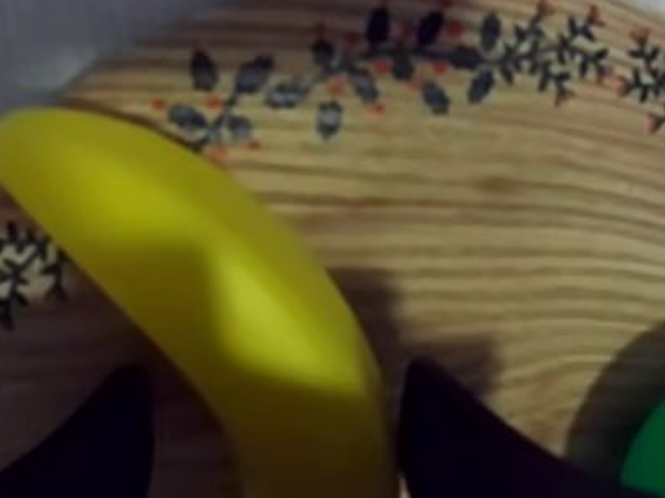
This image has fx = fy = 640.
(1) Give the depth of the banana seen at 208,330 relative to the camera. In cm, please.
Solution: The camera is 10 centimetres from the banana seen at 208,330.
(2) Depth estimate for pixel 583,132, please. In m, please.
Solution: Estimated at 0.15 metres.
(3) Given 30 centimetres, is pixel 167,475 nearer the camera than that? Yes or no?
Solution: Yes
